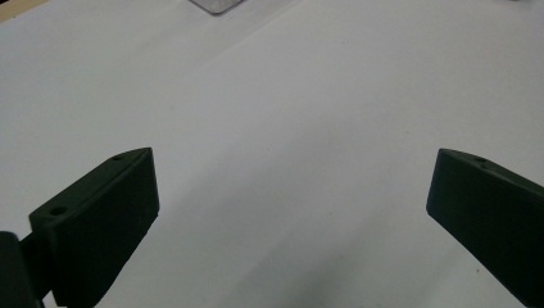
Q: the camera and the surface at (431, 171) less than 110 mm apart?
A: no
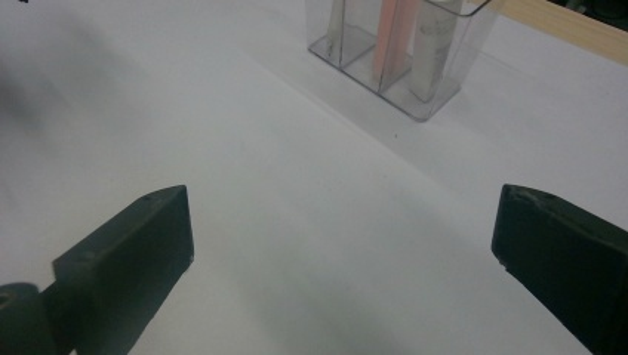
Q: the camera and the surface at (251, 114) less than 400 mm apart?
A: yes
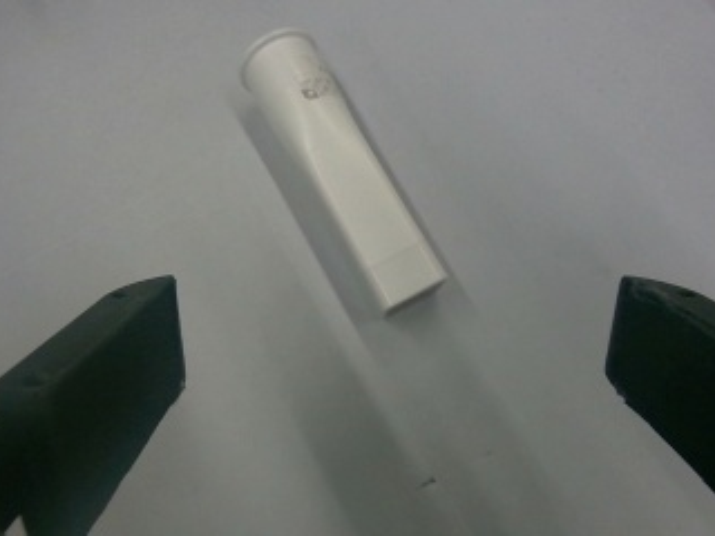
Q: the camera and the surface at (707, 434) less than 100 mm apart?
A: yes
